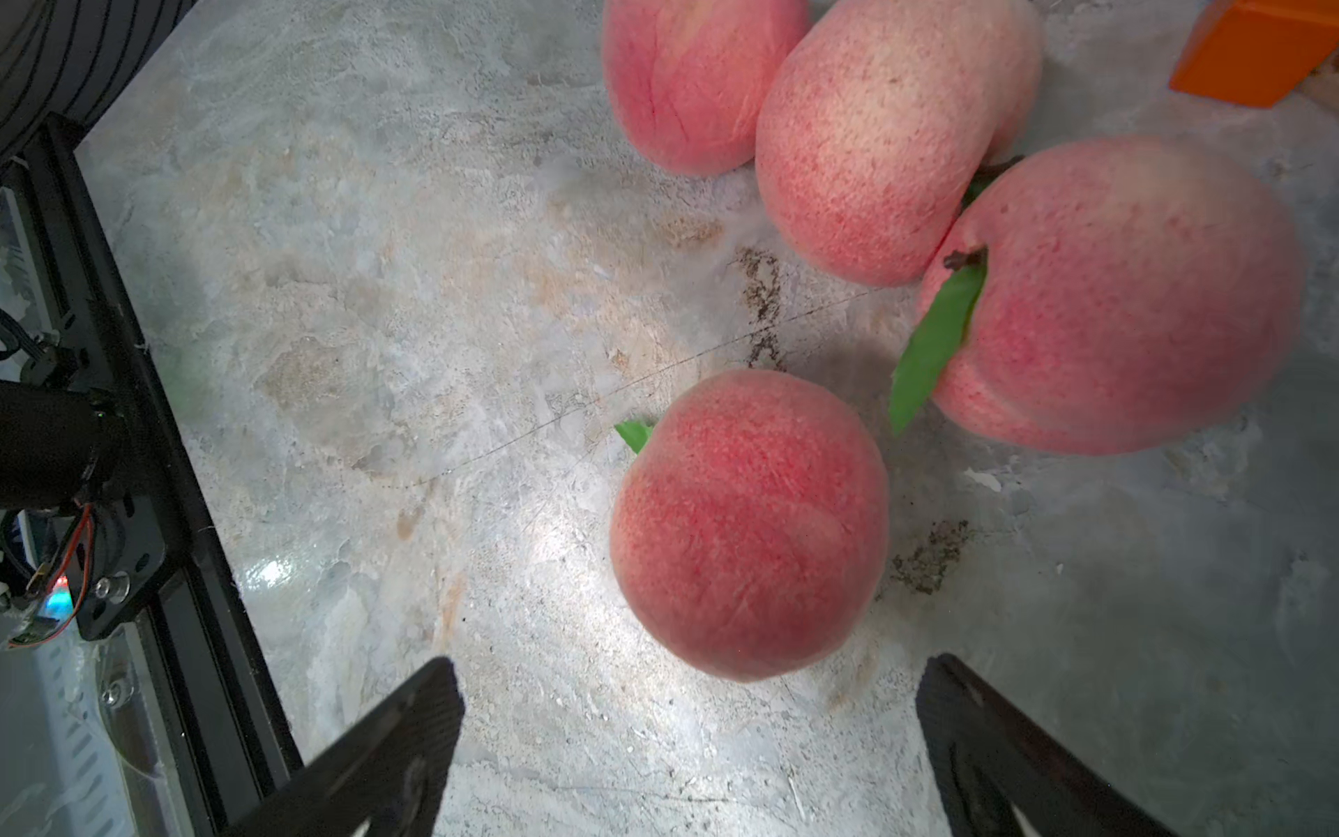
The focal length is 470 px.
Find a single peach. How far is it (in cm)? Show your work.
Location: (748, 522)
Edge pixels: (641, 452), (870, 599)
Apparent size = √((870 − 641)² + (599 − 452)²) = 272 px
Real size ≈ 6.5 cm
Distance from the camera = focal length × real size / apparent size = 470 × 6.5 / 272 = 11.2 cm
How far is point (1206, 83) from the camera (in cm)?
15.4
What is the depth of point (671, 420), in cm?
12.3
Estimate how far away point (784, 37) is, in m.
0.147
